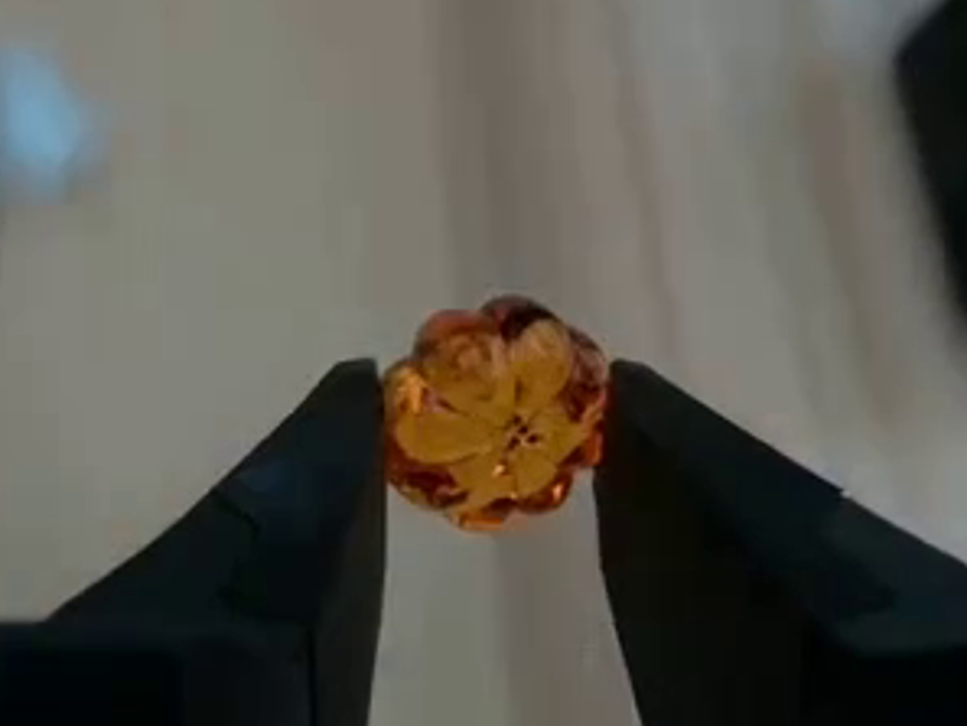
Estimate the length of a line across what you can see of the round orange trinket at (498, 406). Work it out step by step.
Real size ≈ 2.2 cm
Edges: (498, 301), (498, 529)
Size in the image = 529 − 301 = 228 px
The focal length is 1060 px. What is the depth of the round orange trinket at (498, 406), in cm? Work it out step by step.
Distance = focal length × real size / size in the image = 1060 × 2.2 / 228 = 10.2 cm
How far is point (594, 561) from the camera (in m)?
0.215
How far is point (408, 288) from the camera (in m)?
0.219
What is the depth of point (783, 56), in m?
0.276
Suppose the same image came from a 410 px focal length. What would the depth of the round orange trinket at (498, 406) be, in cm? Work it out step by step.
Distance = focal length × real size / size in the image = 410 × 2.2 / 228 = 4.0 cm
